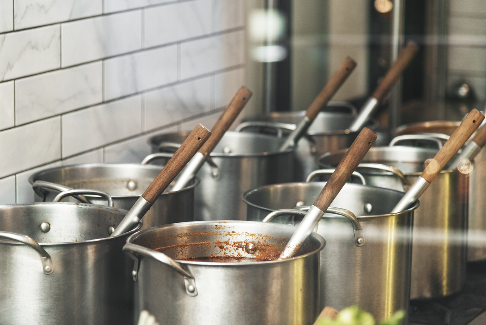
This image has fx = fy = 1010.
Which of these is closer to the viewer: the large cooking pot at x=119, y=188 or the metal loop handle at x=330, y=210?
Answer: the metal loop handle
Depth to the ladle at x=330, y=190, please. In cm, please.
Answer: 156.8 centimetres
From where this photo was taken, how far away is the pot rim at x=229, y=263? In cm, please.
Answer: 137.9 centimetres
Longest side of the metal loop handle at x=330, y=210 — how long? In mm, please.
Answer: 152 millimetres
